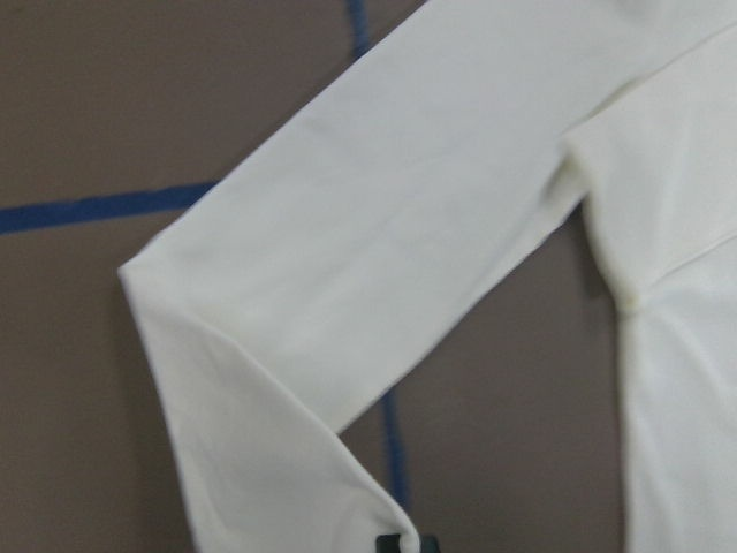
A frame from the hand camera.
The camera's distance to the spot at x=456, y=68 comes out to 0.298 meters.
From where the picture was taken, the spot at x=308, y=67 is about 0.285 meters away.
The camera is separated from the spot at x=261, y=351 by 0.257 meters.
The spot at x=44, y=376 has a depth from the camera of 0.243 meters.
